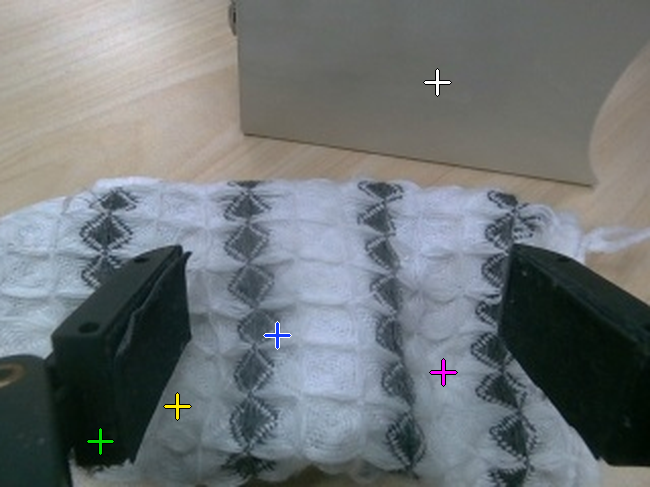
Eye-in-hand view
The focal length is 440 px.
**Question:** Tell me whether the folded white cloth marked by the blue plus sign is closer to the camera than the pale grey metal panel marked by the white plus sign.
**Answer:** Yes.

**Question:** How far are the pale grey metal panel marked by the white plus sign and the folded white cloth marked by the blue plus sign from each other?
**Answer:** Around 91 mm.

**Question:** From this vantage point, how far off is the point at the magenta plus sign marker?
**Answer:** Around 122 mm.

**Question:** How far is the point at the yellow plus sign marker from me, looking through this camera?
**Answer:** Around 98 mm.

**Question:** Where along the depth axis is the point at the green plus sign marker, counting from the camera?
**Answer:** Around 61 mm.

